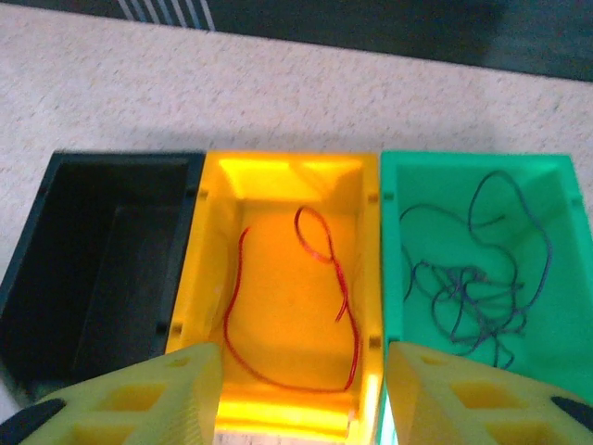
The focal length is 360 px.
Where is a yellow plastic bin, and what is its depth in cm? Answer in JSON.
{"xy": [284, 331], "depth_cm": 27.6}
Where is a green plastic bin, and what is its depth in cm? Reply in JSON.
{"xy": [552, 351], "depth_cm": 22.6}
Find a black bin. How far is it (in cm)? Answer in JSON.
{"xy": [89, 286], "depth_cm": 30.2}
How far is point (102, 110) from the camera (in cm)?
38.8
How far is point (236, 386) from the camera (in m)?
0.251
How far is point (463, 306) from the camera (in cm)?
26.9
